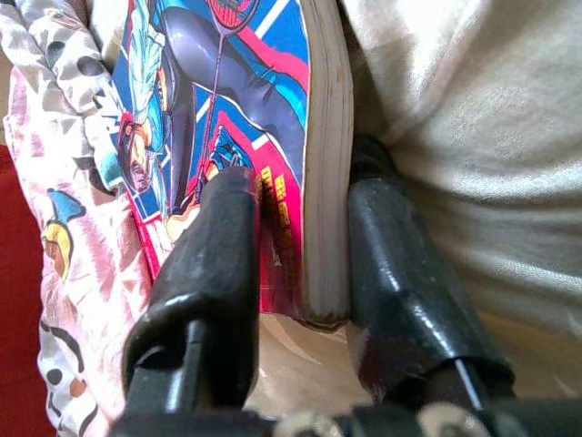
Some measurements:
### How far back from the lens is the surface at x=326, y=77?
~8.2 cm

### How far is the surface at x=316, y=160 from where the picture was taken?
~7.8 cm

### Let me know the depth of the surface at x=261, y=179.
~9.6 cm

### how far away is the surface at x=306, y=231 from the camera in this shot
~7.6 cm

### camera distance: the surface at x=46, y=50 less than the surface at x=216, y=35? (Y/N)
N

### What's the distance from my viewpoint to the surface at x=93, y=151?
~29.6 cm

### How far is the surface at x=326, y=77 to the surface at x=316, y=160?
~2.0 cm

